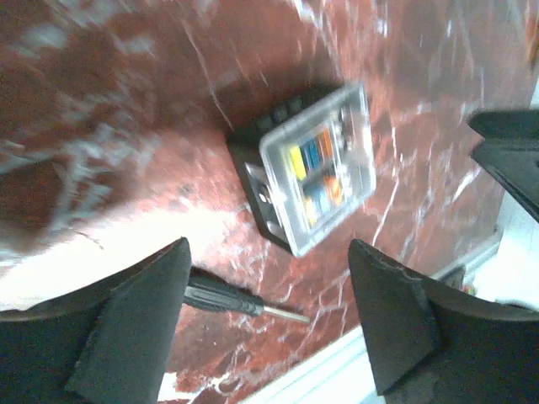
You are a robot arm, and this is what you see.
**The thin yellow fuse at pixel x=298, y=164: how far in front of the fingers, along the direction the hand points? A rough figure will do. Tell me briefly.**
2 inches more.

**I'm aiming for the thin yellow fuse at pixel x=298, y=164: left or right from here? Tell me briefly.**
Right!

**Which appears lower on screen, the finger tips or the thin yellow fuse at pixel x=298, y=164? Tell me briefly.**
In the photo, the finger tips appear lower than the thin yellow fuse at pixel x=298, y=164.

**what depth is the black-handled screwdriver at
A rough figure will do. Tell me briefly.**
The black-handled screwdriver sits about 8 inches away.

